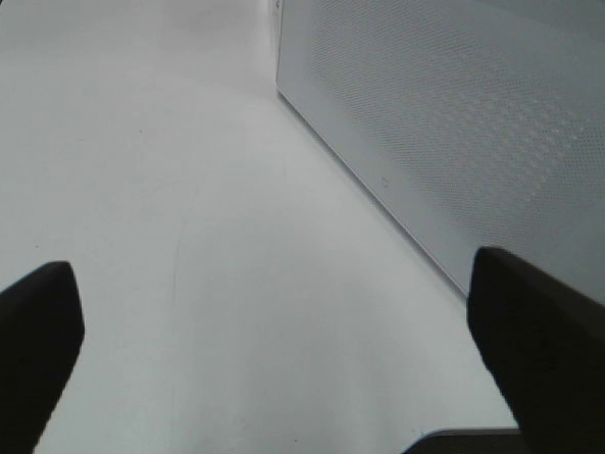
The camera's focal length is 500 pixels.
Find the gripper-frame vertical offset from the pointing axis to the microwave @ x=442, y=97. Tell me briefly.
Go 0.3 inches up.
Tell me the sideways distance I'd have to cover to line up with the microwave @ x=442, y=97. Tell me briefly.
4.5 inches to the right, roughly.
How much does the wrist need to advance for the fingertips to be even with the microwave @ x=442, y=97? Tell me briefly.
Estimated 9.2 inches.
